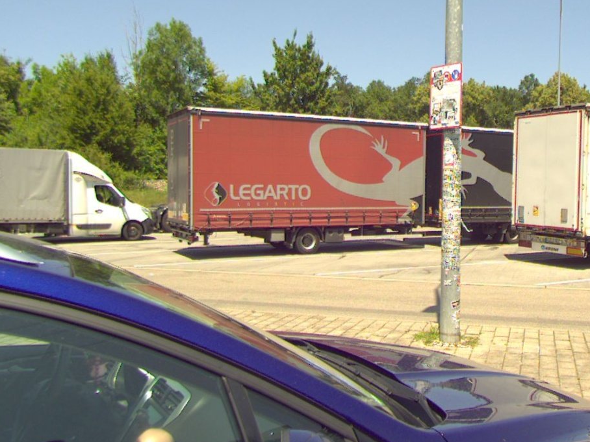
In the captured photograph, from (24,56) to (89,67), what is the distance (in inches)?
469

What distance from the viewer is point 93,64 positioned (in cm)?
4417

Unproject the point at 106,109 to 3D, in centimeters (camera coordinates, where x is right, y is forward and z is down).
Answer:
(-1067, 3824, -618)

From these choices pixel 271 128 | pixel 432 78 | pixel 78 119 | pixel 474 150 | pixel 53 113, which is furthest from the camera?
pixel 53 113

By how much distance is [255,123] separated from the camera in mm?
18377

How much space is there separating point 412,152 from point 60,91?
26.1 meters

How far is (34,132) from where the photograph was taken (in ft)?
126

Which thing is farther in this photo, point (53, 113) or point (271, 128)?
point (53, 113)

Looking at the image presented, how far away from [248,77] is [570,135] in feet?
110

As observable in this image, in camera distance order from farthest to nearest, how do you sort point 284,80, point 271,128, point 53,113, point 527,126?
1. point 284,80
2. point 53,113
3. point 271,128
4. point 527,126

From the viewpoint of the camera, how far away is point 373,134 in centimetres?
2003

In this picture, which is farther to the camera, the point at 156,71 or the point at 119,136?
the point at 156,71

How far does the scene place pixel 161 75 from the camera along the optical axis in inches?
1634

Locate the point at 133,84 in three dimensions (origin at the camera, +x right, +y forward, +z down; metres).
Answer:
(-11.16, 46.41, -9.23)

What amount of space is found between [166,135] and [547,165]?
11081mm

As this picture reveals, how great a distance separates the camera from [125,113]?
3948 cm

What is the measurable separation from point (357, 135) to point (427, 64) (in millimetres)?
13345

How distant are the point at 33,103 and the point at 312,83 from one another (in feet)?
62.0

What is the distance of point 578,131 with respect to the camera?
15.1 meters

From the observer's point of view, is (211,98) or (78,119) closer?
(78,119)

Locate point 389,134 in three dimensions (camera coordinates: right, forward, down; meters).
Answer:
(3.05, 20.22, -2.65)

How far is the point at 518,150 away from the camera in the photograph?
16961 millimetres

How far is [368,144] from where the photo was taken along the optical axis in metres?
19.9
